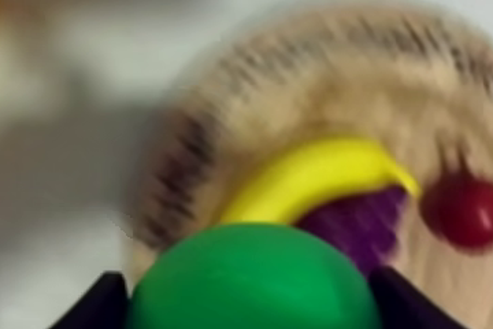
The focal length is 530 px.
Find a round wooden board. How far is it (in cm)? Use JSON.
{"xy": [378, 69], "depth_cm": 32.6}
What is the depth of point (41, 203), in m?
0.320
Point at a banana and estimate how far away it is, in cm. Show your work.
Pixel: (333, 167)
Edges: (235, 196), (394, 161)
Span in pixels = sqrt((394 - 235)**2 + (196 - 161)**2) = 163 px
Actual span ~ 10.0 cm
Depth = focal length * actual span / span in pixels = 530 * 10.0 / 163 = 32.5 cm
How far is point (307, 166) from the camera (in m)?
0.300
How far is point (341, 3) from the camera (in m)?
0.318
